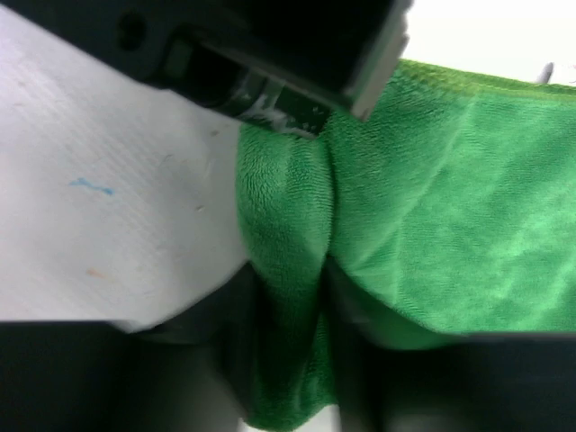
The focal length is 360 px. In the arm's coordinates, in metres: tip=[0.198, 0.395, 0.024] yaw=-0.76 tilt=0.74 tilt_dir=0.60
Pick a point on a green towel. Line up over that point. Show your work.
Green towel: pixel (441, 202)
Going straight down, the gripper lands at: (291, 264)
Offset right in the picture ≈ 0.068 m
Offset up in the picture ≈ 0.024 m
Picture right, in the arm's axes = (cos(yaw), sin(yaw)) = (cos(-0.76), sin(-0.76)) = (0.725, -0.689)
Picture up, in the arm's axes = (-sin(yaw), cos(yaw)) = (0.689, 0.725)
Move = offset right × picture right + offset up × picture up = 0.068 × (0.725, -0.689) + 0.024 × (0.689, 0.725) = (0.066, -0.029) m
New position = tip + move = (0.198, 0.395) + (0.066, -0.029) = (0.264, 0.366) m
Distance to move = √(0.066² + (-0.029)²) = 0.072 m
Lined up before moving (within 0.02 m)? 0.072 ≥ 0.02, so no
